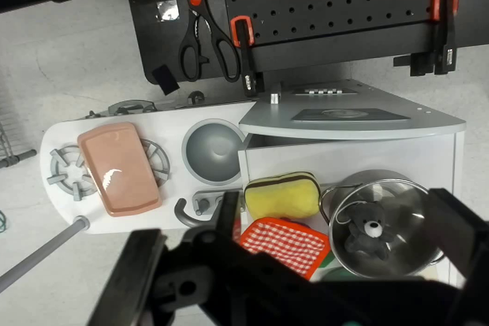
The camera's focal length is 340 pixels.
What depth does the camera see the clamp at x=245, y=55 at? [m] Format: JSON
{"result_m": 0.473}

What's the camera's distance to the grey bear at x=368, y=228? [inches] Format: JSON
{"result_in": 15.0}

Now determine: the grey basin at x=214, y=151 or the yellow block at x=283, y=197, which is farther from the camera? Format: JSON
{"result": "grey basin"}

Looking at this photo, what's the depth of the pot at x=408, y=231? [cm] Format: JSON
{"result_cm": 39.5}

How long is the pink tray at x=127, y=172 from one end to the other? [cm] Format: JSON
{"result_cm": 22.9}

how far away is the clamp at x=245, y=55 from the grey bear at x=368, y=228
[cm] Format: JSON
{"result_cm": 28.2}

